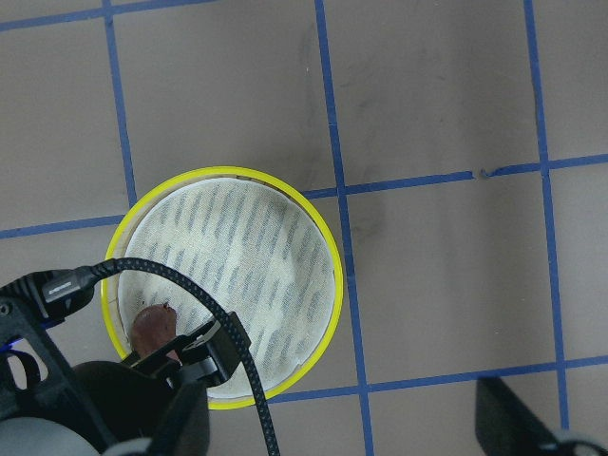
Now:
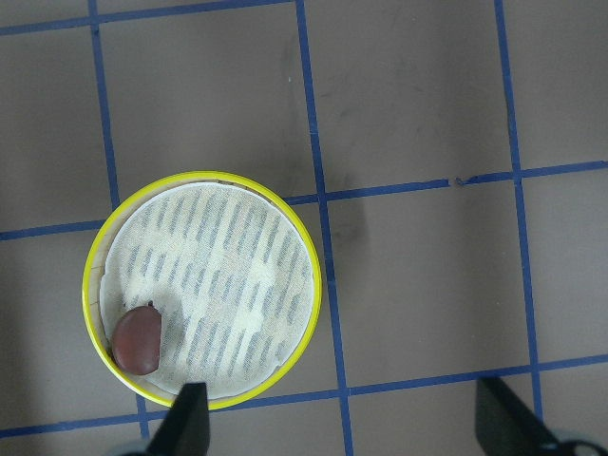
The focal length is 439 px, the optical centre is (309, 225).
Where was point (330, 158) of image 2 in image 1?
[349, 150]
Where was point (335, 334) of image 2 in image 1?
[355, 331]
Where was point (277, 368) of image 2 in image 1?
[298, 366]
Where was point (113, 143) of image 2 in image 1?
[129, 138]
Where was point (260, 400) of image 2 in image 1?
[279, 397]
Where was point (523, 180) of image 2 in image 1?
[551, 171]
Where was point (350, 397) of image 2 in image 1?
[370, 394]
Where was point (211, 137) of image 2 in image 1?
[227, 130]
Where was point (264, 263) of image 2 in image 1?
[284, 260]
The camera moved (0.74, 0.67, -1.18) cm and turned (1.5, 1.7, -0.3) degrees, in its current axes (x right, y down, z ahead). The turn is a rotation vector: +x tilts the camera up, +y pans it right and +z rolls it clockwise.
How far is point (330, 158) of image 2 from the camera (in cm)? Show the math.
Same point in image 1: (349, 150)
Lens distortion: small
With the camera's turn undone = (349, 150) rotated by (-1.5, -1.7, 0.3) degrees = (336, 162)
Disparity in x = 336 - 330 = 6 px, too small to triangulate
Depth ≈ 52.9 cm
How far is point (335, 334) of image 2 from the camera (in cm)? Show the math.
Same point in image 1: (355, 331)
Lens distortion: small
With the camera's turn undone = (355, 331) rotated by (-1.5, -1.7, 0.3) degrees = (342, 343)
Disparity in y = 343 - 334 = 9 px, too small to triangulate
Depth ≈ 53.6 cm
